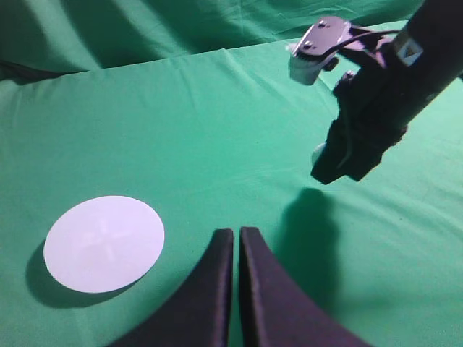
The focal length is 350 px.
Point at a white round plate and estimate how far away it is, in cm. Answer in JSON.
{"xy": [103, 243], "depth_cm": 37.2}
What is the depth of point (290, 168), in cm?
45.4
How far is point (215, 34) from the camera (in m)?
0.718
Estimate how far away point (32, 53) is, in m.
0.625
